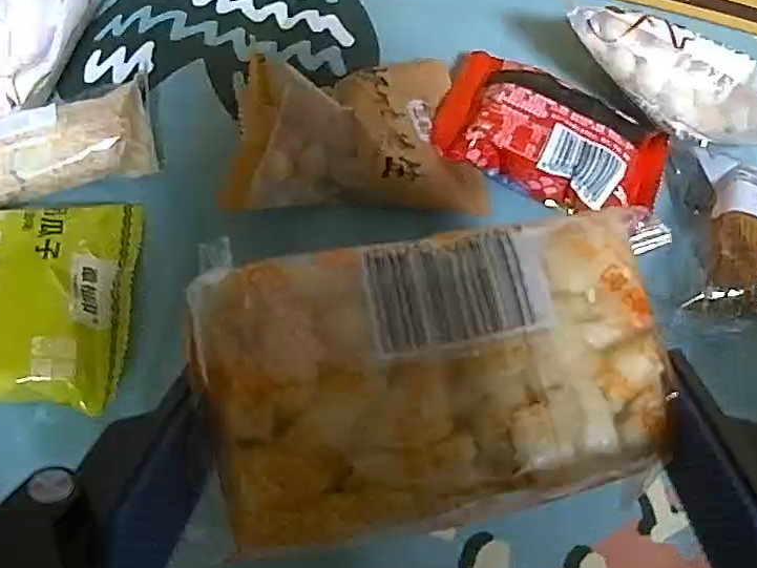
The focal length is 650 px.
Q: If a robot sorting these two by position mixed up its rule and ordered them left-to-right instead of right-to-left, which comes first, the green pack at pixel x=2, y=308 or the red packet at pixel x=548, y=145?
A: the green pack
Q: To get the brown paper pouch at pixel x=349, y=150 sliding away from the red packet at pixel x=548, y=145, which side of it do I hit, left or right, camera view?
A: right
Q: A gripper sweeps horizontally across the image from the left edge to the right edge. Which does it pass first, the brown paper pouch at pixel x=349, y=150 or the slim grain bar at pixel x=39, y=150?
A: the slim grain bar
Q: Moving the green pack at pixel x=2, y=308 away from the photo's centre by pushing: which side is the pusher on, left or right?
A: right
